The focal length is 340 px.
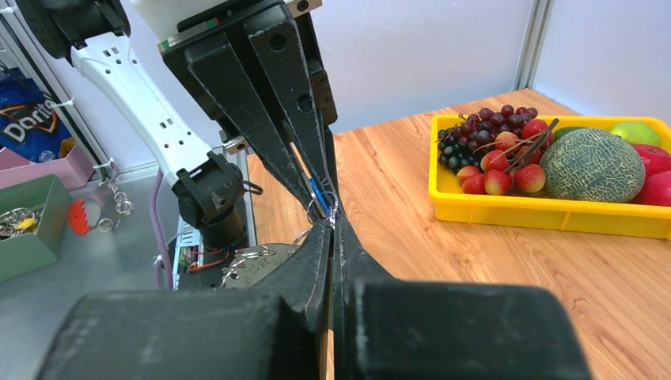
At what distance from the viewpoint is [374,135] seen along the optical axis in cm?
74.8

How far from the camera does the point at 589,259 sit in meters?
0.45

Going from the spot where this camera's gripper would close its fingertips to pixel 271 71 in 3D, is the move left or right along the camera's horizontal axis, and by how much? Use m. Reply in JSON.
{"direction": "left", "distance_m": 0.022}

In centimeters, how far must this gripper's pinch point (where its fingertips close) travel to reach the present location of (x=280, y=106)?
6.6

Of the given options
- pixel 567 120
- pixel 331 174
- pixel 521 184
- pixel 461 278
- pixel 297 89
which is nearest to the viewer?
pixel 297 89

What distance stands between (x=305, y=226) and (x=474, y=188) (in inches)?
10.67

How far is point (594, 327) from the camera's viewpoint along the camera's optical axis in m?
0.38

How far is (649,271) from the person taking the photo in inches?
16.68

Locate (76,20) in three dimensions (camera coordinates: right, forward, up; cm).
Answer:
(-29.6, 38.8, 19.3)

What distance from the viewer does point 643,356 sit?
1.156 feet

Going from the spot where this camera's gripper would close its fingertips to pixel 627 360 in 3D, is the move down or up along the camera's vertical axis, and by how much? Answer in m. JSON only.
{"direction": "down", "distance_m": 0.161}

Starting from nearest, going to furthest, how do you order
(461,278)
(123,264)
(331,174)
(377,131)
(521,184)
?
(331,174) → (461,278) → (521,184) → (123,264) → (377,131)

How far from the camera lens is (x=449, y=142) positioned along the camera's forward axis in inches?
23.83

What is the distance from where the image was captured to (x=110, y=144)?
2.316 feet

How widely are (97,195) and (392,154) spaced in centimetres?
60.3

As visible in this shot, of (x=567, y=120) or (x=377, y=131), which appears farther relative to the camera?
(x=377, y=131)

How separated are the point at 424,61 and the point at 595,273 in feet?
1.78

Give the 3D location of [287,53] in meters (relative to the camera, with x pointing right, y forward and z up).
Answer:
(-0.020, 0.154, 0.061)

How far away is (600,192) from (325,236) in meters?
0.47

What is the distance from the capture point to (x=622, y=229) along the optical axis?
1.507 ft

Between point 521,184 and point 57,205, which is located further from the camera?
point 57,205

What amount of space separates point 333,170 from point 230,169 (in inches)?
11.10

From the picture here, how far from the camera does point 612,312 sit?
0.39 metres

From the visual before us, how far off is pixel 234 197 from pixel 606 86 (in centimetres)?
74.5

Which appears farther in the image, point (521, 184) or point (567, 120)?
point (567, 120)

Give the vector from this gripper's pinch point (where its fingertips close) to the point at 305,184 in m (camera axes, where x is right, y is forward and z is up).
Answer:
(-0.008, 0.033, 0.020)

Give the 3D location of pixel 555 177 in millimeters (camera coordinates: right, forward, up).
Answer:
(311, 468, 14)
